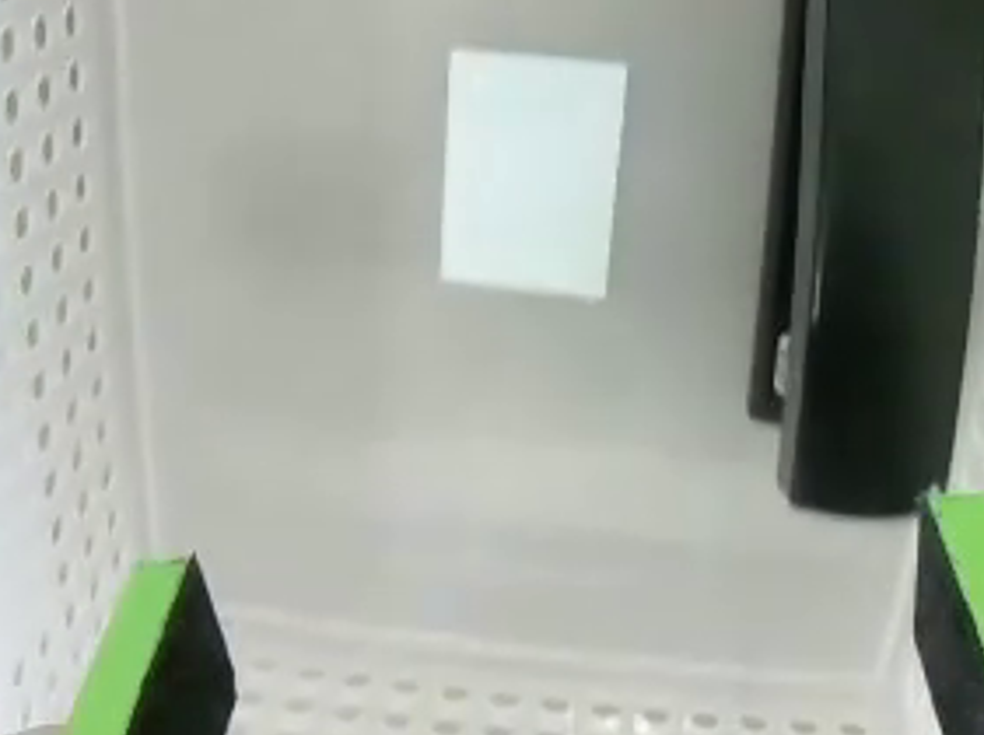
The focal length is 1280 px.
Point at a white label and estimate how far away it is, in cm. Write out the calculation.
Pixel: (530, 148)
Opposite edges: (518, 289), (539, 56)
Apparent size = √((539 - 518)² + (289 - 56)²) = 234 px
True size ≈ 5.0 cm
Depth = focal length × true size / apparent size = 1280 × 5.0 / 234 = 27.4 cm
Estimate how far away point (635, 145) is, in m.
0.255
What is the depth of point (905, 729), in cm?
26.5
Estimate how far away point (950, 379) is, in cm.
20.9
